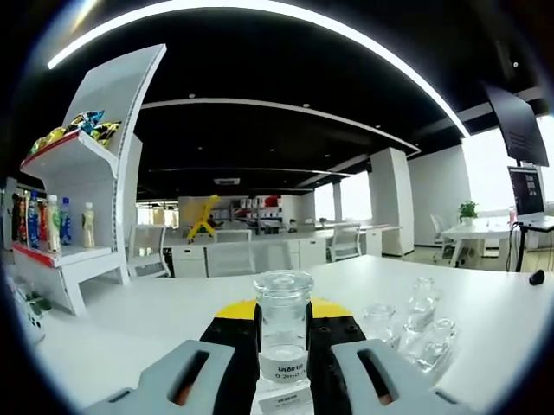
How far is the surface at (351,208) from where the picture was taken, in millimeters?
5181mm
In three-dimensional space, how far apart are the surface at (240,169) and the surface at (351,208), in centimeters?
340.4cm
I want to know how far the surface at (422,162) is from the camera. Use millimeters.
3901mm
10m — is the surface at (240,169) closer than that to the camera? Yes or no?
Yes
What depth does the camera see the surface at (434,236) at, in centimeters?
357.2cm
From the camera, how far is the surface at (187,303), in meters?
0.476m
